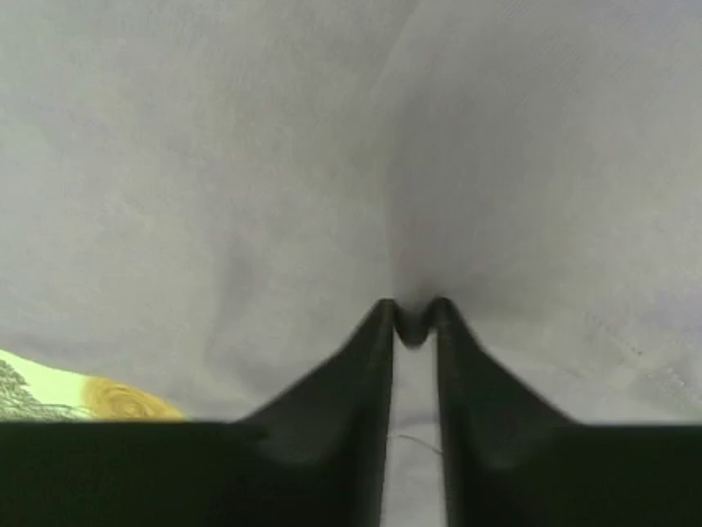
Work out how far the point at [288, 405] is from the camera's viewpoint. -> About 8.8 cm.
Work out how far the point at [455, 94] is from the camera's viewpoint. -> About 16.4 cm.
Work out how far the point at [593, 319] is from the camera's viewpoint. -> About 19.3 cm.
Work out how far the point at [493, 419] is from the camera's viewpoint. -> About 7.9 cm.
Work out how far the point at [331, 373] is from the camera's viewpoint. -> About 10.0 cm.
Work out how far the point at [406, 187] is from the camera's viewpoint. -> About 18.3 cm.
